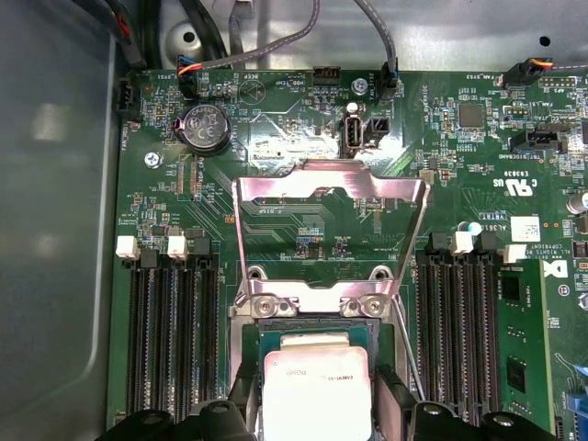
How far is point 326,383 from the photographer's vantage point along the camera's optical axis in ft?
0.454

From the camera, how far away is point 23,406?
4.41 inches

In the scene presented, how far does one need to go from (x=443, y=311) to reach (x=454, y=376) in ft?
0.089

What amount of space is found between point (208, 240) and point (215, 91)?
0.073 meters

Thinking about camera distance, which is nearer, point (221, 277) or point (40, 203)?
point (40, 203)

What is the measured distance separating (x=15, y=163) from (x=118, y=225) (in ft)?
0.188

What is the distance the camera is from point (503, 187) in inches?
6.52

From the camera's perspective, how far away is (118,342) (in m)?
0.155

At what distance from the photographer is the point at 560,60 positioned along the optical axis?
7.33 inches

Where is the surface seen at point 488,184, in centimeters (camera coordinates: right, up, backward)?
(8.9, 1.9, -16.6)

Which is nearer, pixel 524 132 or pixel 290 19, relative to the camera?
pixel 524 132

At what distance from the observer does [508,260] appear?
14.4 cm

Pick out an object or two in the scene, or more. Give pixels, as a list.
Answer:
- cpu cover (386, 186)

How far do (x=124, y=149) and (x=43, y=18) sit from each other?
5.7cm

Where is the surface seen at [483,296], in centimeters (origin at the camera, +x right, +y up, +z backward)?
(8.1, -3.1, -15.5)

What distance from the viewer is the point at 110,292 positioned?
0.157m

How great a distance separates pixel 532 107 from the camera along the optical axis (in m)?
0.170
